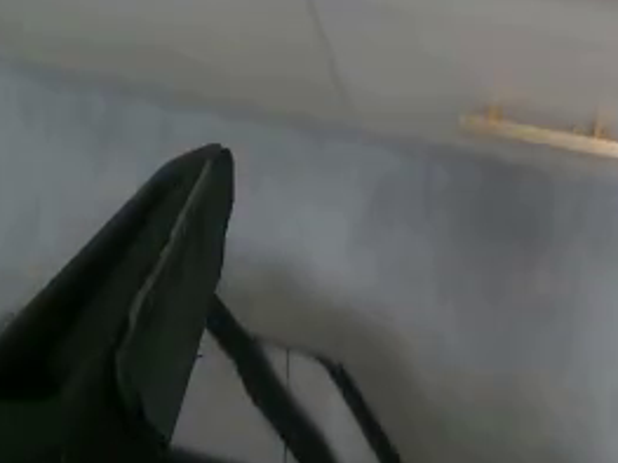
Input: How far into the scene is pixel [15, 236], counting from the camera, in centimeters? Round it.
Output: about 97 cm
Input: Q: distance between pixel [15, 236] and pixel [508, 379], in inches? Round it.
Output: about 23 in
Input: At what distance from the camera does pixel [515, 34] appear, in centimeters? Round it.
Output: about 61 cm
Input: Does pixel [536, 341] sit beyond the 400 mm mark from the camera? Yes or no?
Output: yes
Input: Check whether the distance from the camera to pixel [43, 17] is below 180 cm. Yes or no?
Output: yes
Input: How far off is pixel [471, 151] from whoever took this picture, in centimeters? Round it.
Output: about 84 cm
